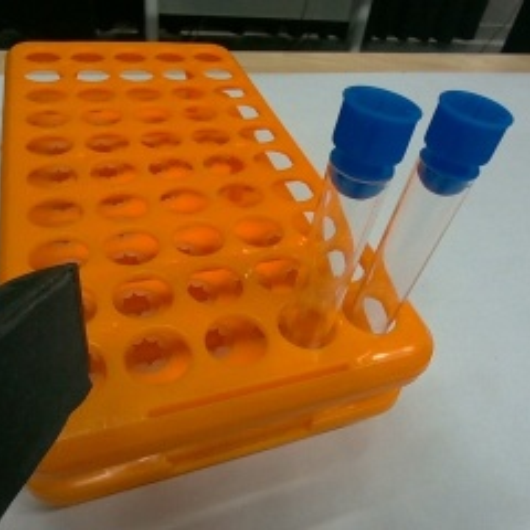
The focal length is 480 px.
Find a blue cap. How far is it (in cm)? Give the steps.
Pixel: (471, 122)
Edge pixels: (430, 126), (486, 160)
Size in pixels = √((486 − 430)² + (160 − 126)²) = 66 px
Real size ≈ 1.5 cm
Distance = focal length × real size / size in pixels = 480 × 1.5 / 66 = 10.9 cm
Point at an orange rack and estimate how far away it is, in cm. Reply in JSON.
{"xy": [162, 182], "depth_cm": 19.1}
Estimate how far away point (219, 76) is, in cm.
27.5
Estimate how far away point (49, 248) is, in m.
0.156
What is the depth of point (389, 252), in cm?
13.2
